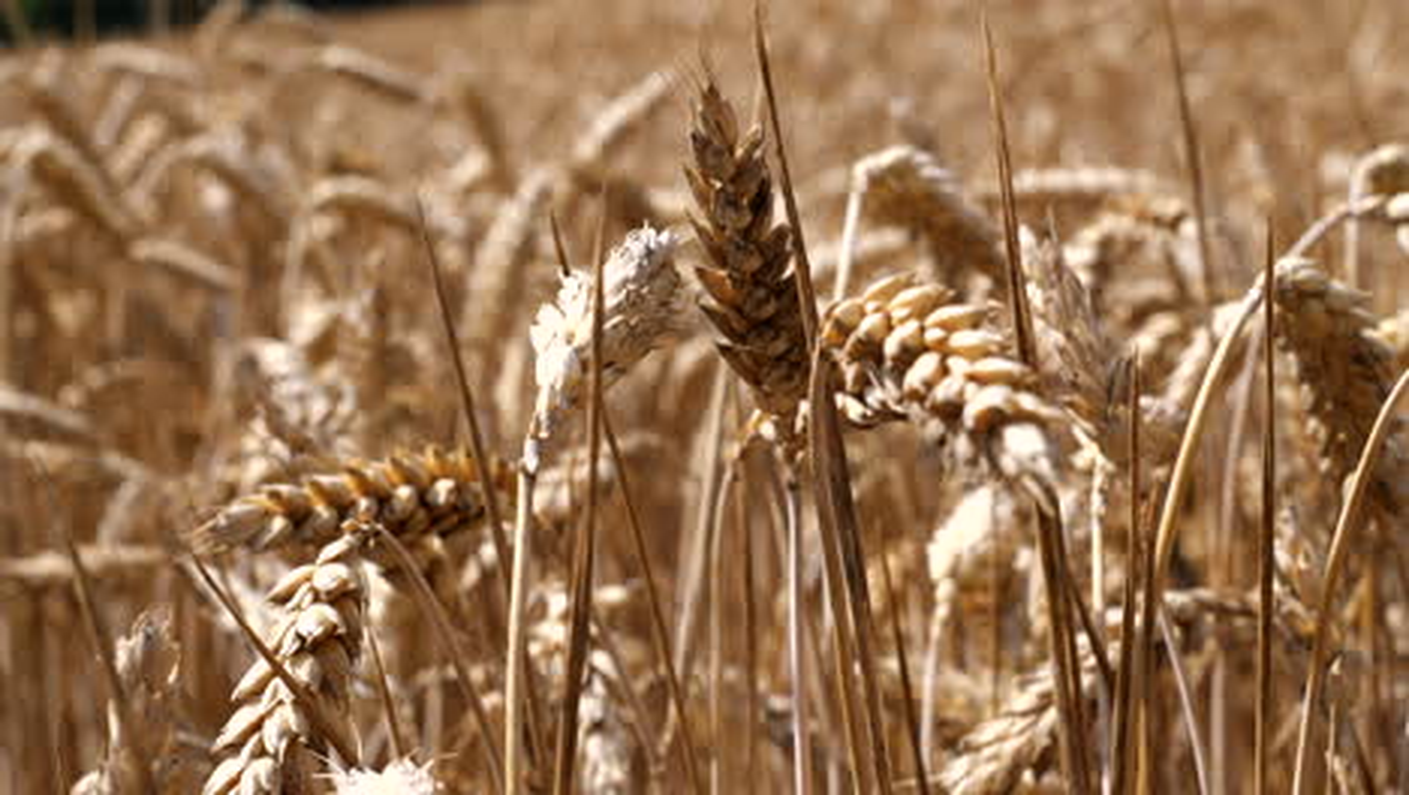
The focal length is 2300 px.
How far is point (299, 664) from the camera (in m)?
0.515
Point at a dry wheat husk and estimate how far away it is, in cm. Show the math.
Location: (745, 257)
Edges: (709, 79), (784, 423)
Size in pixels = √((784 − 709)² + (423 − 79)²) = 352 px
True size ≈ 8.0 cm
Depth = focal length × true size / size in pixels = 2300 × 8.0 / 352 = 52.3 cm
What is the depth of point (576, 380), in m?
0.505
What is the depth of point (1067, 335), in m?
0.556
